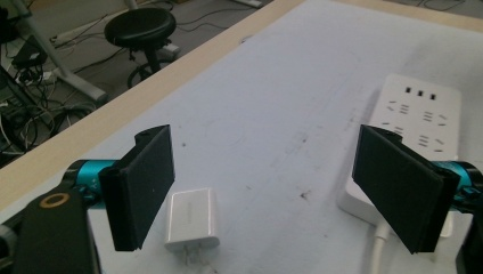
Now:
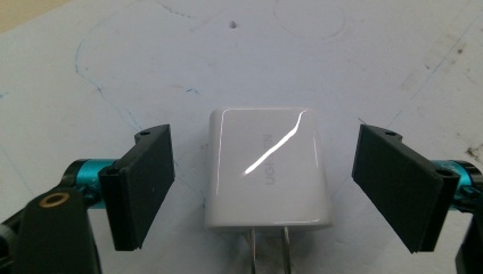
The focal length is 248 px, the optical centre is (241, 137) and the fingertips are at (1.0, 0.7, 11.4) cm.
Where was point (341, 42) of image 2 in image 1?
[240, 145]
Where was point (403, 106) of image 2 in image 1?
[271, 176]
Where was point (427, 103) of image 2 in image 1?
[283, 172]
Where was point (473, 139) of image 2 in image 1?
[305, 188]
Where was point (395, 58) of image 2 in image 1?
[269, 150]
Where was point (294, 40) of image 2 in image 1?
[215, 148]
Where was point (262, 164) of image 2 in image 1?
[186, 216]
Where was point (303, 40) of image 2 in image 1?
[220, 147]
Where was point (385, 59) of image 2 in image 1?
[263, 151]
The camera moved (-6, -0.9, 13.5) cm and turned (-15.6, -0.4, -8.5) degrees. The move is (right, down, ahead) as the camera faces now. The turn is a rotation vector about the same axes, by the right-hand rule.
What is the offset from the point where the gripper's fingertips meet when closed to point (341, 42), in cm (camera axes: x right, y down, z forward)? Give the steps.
Same point in image 1: (240, 145)
Lens distortion: small
Without the rotation = (240, 145) rotated by (15.6, 0.4, 8.5) degrees = (246, 76)
Disparity in x = 246 − 341 = -95 px
Pixels from centre = 246 − 241 = 5 px
Depth = (focal length × move right − pixels from centre × move ahead) ÷ disparity = (248 × (-6) − 5 × 13.5) ÷ (-95) = (-1488 − 67.5) ÷ (-95) = -1555.5 ÷ (-95) = 16.4 cm
Right of the camera = (x − centre x) × depth ÷ focal length = (341 − 241) × 16.4 ÷ 248 = 6.6 cm
Down from the camera = (y − centre y) × depth ÷ focal length = (42 − 137) × 16.4 ÷ 248 = -6.3 cm
Offset = (right, down, depth) − fingertips = (6.6, -6.3, 16.4) − (1.0, 0.7, 11.4) = (5.6, -7.0, 5.0) cm
Is that point where the fingertips would close? no
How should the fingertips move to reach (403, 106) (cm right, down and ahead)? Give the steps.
Same point in image 1: (271, 176)
Lens distortion: small
Without the rotation = (271, 176) rotated by (15.6, 0.4, 8.5) degrees = (271, 112)
Disparity in x = 271 − 403 = -132 px
Pixels from centre = 271 − 241 = 30 px
Depth = (focal length × move right − pixels from centre × move ahead) ÷ disparity = (248 × (-6) − 30 × 13.5) ÷ (-132) = (-1488 − 405) ÷ (-132) = -1893 ÷ (-132) = 14.3 cm
Right of the camera = (x − centre x) × depth ÷ focal length = (403 − 241) × 14.3 ÷ 248 = 9.3 cm
Down from the camera = (y − centre y) × depth ÷ focal length = (106 − 137) × 14.3 ÷ 248 = -1.8 cm
Offset = (right, down, depth) − fingertips = (9.3, -1.8, 14.3) − (1.0, 0.7, 11.4) = (8.3, -2.5, 2.9) cm
Is that point where the fingertips would close? no
